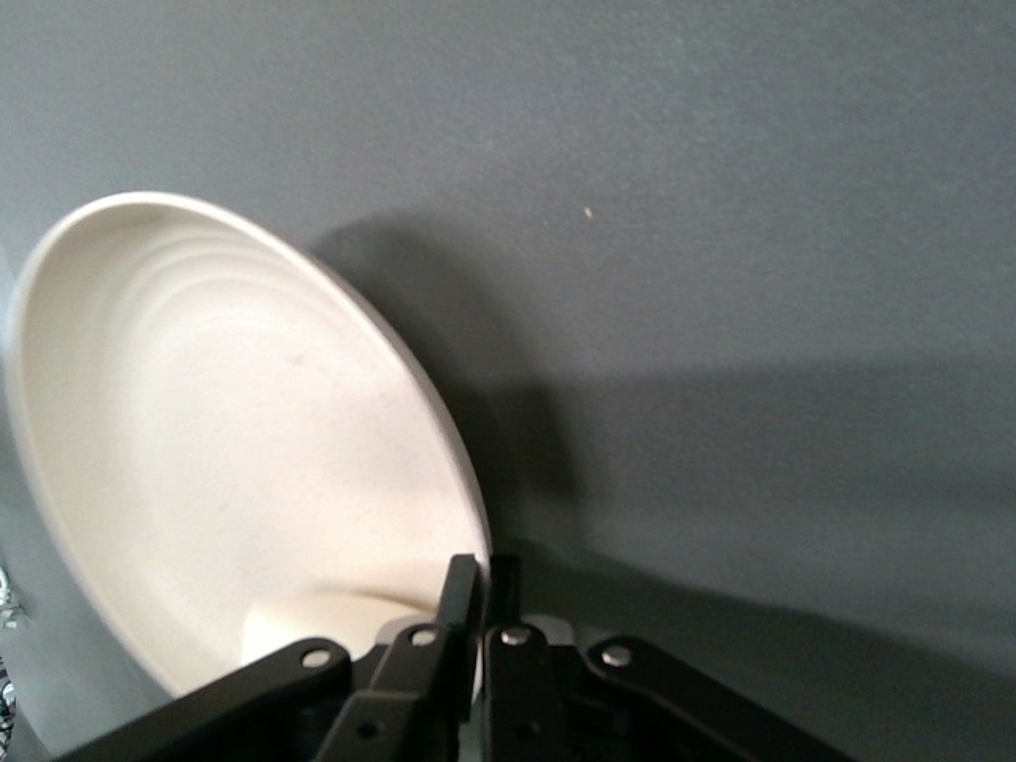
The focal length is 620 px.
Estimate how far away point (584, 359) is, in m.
0.15
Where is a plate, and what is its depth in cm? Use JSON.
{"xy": [238, 443], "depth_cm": 21.1}
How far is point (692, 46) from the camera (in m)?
0.12
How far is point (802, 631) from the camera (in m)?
0.13
